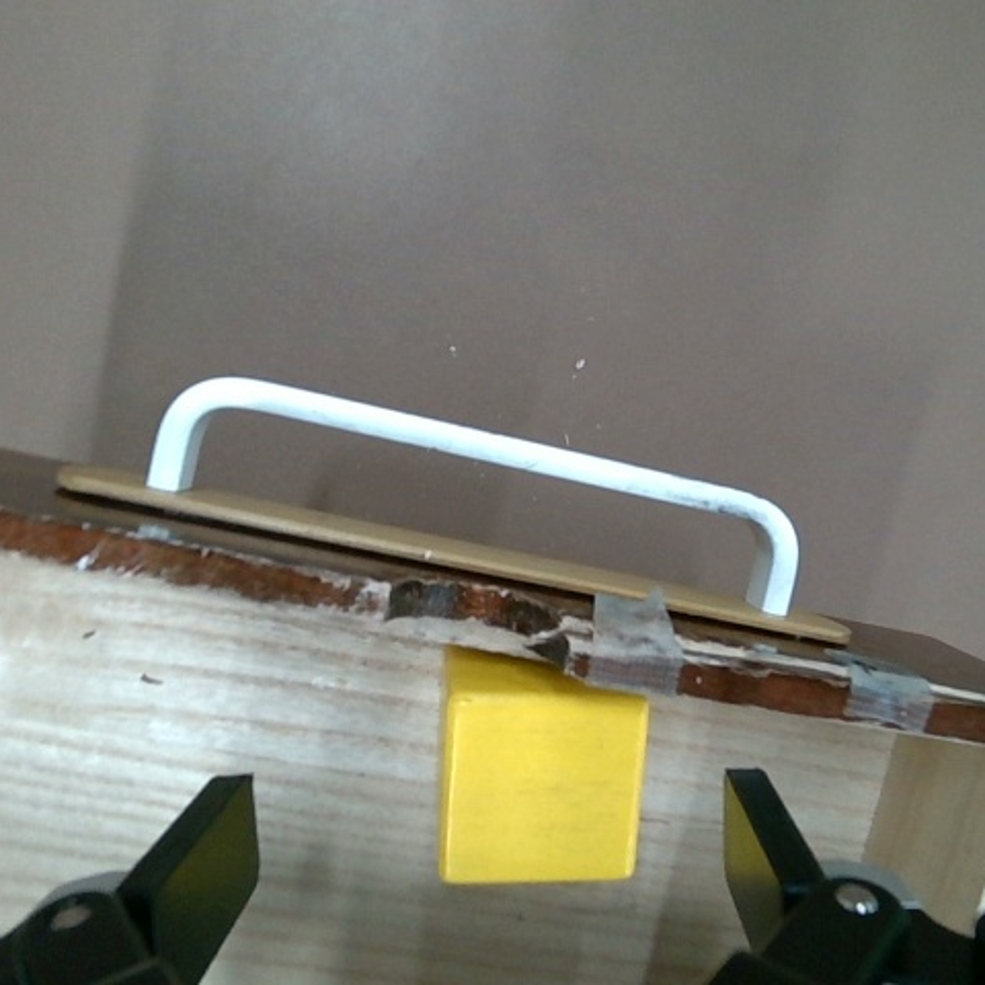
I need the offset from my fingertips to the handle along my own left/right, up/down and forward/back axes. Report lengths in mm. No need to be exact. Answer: left: 76mm, up: 66mm, forward: 33mm
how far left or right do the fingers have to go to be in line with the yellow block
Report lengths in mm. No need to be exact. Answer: right: 12mm
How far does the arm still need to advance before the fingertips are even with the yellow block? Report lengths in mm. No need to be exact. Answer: about 24mm
